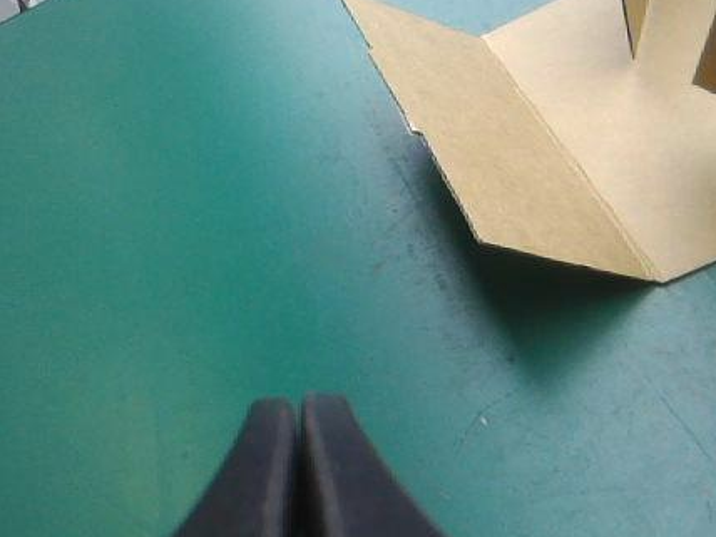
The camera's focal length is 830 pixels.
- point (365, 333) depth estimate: 39cm
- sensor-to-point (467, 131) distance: 37cm
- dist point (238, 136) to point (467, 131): 17cm
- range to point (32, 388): 42cm
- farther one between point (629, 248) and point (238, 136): point (238, 136)
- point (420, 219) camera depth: 41cm
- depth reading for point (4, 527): 38cm
